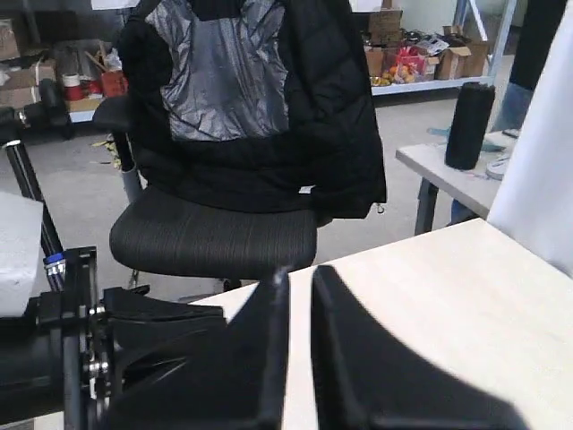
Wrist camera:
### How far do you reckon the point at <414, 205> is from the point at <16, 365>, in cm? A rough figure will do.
197 cm

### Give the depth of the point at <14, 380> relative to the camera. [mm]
214 mm

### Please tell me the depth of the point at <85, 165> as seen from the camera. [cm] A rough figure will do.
248 cm

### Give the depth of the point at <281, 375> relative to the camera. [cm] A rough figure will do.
7 cm

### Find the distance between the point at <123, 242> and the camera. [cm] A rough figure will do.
106 cm

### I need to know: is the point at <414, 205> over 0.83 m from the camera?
yep

